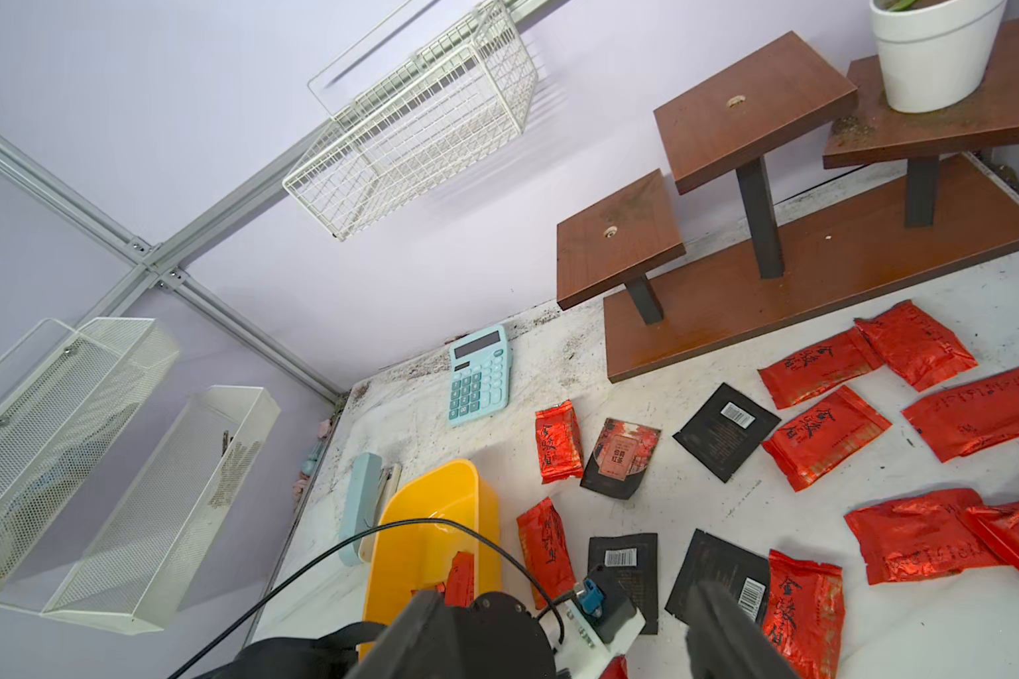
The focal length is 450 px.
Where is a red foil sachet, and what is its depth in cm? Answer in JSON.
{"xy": [813, 443], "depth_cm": 42.8}
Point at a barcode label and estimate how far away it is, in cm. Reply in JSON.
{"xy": [618, 556], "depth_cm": 47.1}
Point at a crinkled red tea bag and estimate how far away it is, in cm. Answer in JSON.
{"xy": [919, 346], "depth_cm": 42.3}
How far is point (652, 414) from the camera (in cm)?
55.5
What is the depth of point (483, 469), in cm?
64.9
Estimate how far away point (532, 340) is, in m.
0.760
